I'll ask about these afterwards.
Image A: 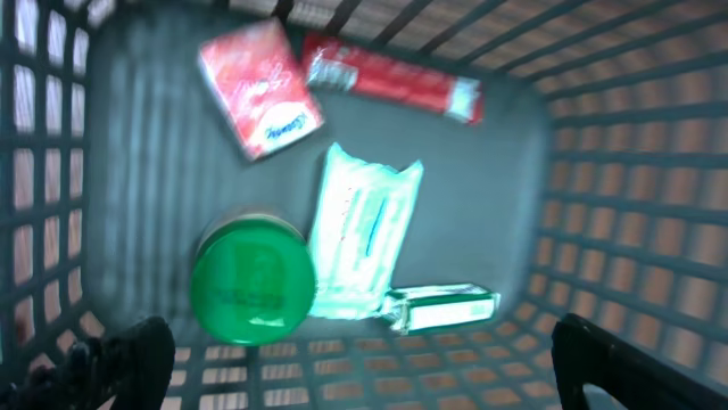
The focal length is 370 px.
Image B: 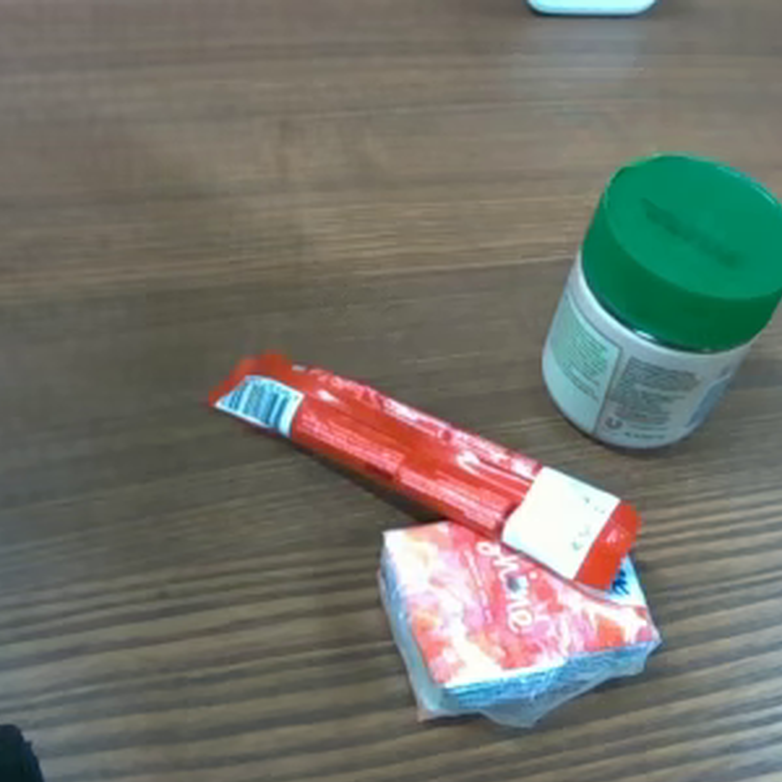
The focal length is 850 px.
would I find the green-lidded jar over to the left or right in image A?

left

